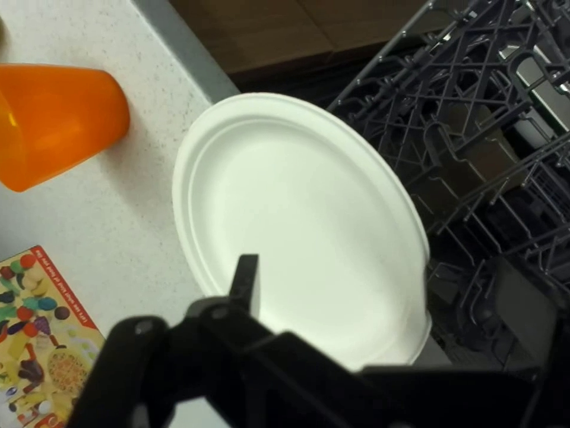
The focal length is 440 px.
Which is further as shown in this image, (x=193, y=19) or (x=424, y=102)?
(x=424, y=102)

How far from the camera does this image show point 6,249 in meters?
0.620

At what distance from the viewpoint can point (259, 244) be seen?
277 millimetres

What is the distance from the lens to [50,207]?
466 millimetres

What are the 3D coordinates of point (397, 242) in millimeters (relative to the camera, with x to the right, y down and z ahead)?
(52, 13, 200)

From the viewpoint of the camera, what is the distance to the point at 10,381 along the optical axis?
447 mm

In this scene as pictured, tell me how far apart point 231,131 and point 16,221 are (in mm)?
442

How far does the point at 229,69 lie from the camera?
0.303 metres

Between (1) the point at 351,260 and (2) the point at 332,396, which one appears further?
(1) the point at 351,260

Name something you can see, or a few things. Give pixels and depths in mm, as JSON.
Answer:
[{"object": "food-set box", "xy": [9, 345], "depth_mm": 461}]

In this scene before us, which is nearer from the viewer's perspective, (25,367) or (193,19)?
(193,19)

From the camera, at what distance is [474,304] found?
0.460 metres

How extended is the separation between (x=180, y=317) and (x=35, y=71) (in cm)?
22.2

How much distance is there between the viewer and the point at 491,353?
49.6 cm

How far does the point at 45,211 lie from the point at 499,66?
45.9cm

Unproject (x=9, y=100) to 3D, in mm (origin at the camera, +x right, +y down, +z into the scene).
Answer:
(-152, -63, 242)

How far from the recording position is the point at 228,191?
0.273m

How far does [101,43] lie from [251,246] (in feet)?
0.569
